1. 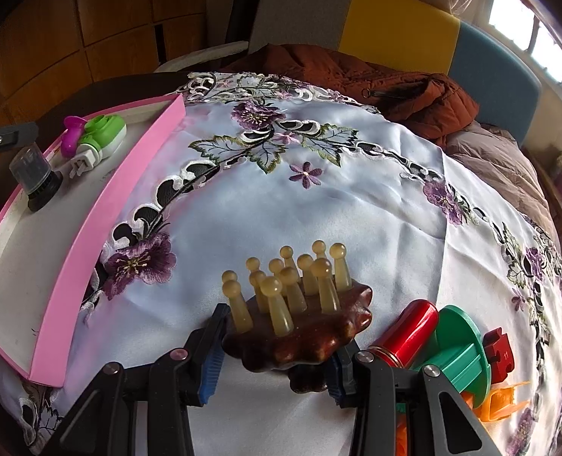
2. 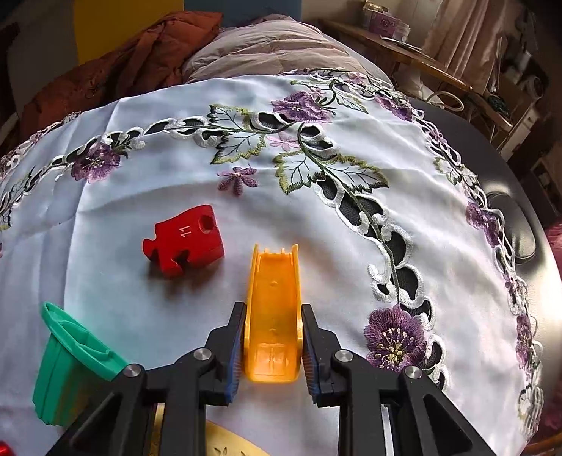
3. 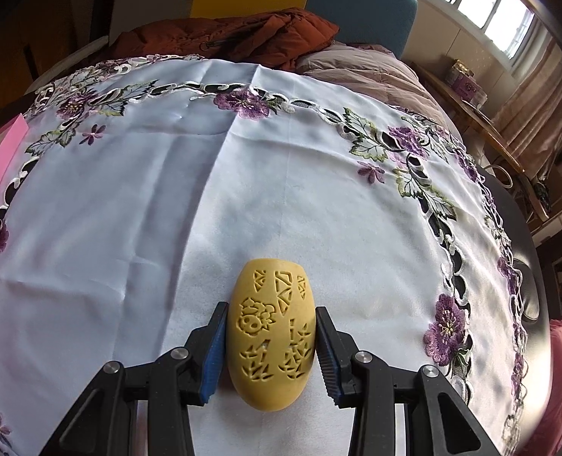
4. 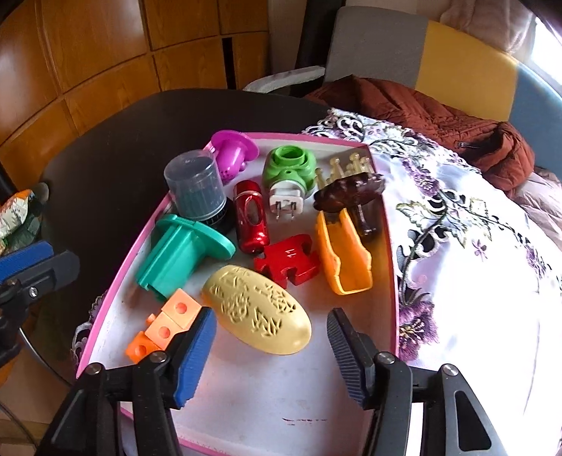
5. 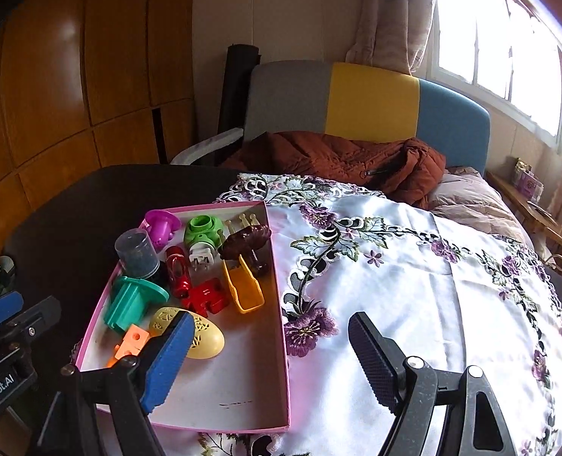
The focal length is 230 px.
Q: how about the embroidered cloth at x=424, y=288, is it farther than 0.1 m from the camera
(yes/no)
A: Yes
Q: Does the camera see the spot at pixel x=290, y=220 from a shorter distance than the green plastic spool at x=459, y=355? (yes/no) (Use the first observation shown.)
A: No
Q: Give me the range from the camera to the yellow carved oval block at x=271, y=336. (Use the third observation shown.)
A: 0.091 m
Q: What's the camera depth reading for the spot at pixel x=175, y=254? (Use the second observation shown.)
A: 0.116 m
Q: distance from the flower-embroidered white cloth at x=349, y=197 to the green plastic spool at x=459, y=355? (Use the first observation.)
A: 0.139 m
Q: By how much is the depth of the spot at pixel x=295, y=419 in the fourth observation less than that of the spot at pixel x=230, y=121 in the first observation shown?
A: 0.132 m
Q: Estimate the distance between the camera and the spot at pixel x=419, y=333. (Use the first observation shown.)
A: 0.102 m
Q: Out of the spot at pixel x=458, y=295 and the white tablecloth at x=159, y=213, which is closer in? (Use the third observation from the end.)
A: The white tablecloth at x=159, y=213
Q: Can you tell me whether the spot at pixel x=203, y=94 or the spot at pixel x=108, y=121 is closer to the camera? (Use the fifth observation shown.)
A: The spot at pixel x=108, y=121
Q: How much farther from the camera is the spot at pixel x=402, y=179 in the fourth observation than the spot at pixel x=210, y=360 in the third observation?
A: 0.181 m
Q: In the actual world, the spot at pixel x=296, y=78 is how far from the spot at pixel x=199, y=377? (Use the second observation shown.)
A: 0.330 m
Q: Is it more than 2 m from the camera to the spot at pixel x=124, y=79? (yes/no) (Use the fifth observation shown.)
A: No
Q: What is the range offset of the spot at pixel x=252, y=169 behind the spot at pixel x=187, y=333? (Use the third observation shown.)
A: 0.066 m
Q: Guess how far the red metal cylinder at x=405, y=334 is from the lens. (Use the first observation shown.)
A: 0.102 m
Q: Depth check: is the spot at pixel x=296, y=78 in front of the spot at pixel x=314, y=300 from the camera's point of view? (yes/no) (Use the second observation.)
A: No
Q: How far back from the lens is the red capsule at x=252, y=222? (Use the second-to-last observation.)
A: 0.178 m
